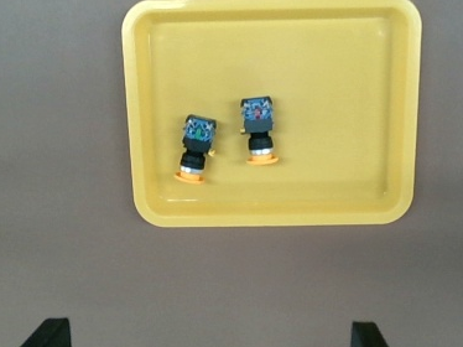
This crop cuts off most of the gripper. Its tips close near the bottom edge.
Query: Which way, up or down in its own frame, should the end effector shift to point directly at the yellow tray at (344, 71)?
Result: up
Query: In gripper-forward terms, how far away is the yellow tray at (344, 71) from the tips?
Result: 415 mm
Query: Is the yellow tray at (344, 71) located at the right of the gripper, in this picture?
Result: yes
